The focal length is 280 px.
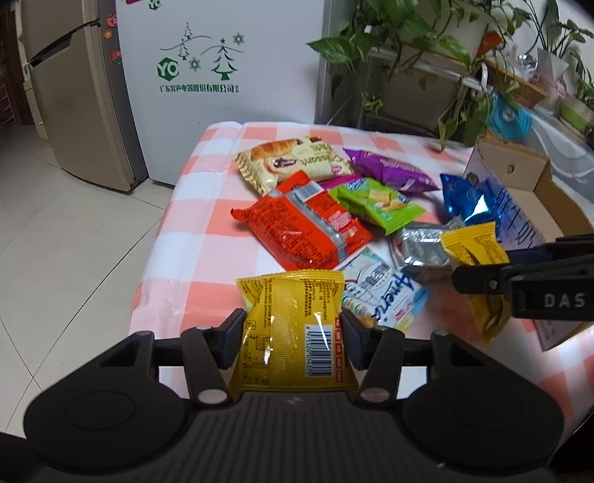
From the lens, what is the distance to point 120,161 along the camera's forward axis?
2.171 ft

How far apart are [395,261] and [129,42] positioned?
71.5cm

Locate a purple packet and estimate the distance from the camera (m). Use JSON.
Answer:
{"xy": [390, 167], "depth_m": 0.280}

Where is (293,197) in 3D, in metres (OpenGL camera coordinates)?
(-0.001, 0.047, -0.250)

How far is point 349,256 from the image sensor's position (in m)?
0.243

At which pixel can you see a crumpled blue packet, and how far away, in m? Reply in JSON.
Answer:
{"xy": [472, 201], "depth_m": 0.253}

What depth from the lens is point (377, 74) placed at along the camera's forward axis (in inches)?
22.70

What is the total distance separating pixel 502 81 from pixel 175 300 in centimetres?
67.0

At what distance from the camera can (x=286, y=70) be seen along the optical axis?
1.326 feet

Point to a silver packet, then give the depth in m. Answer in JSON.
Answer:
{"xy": [423, 249], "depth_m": 0.227}

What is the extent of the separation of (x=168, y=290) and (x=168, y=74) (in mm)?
516

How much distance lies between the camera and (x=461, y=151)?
0.468 m

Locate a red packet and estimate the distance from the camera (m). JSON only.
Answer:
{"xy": [304, 227], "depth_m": 0.233}

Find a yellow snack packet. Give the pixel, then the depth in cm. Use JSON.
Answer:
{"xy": [293, 334], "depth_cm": 13.0}

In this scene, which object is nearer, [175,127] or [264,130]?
[264,130]

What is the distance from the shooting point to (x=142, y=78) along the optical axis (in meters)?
0.493

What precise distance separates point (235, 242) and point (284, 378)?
0.159 meters

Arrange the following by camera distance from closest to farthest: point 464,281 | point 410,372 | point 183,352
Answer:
point 183,352, point 464,281, point 410,372

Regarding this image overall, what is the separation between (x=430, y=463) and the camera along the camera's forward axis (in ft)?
0.117

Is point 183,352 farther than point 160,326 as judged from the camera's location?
No

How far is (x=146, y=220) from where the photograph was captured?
683 millimetres

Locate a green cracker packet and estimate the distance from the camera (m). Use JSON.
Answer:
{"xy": [375, 204], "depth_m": 0.250}

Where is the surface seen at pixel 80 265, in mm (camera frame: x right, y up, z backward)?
(-566, -41, -571)
